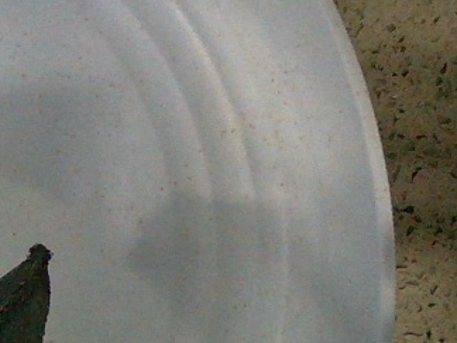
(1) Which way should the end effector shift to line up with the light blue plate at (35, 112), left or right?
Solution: Left.
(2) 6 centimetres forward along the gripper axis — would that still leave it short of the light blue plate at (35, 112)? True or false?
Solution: False.
